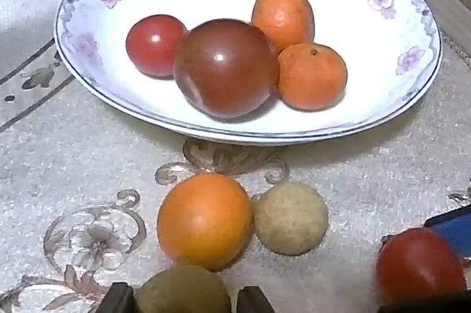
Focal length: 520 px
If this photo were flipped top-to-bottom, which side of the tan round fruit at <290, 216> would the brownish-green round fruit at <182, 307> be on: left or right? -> Left
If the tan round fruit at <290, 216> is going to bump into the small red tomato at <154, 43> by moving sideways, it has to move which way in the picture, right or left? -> Left
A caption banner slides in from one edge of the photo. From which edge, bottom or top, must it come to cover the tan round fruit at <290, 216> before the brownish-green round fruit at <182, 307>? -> Top
